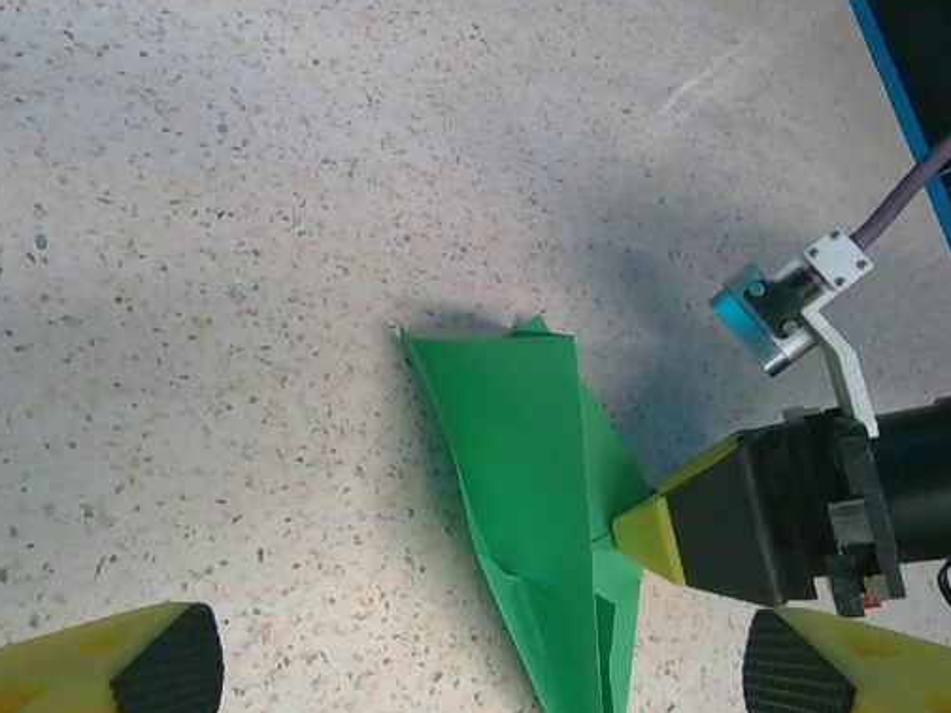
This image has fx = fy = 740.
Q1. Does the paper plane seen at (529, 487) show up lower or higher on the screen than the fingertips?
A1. higher

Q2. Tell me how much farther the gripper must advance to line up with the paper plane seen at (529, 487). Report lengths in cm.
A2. 15.1 cm

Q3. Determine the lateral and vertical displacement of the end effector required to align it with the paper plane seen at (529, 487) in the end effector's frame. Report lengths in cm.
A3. 1.7 cm to the right, 8.5 cm down

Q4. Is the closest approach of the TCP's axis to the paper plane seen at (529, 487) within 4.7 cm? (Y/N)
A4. N

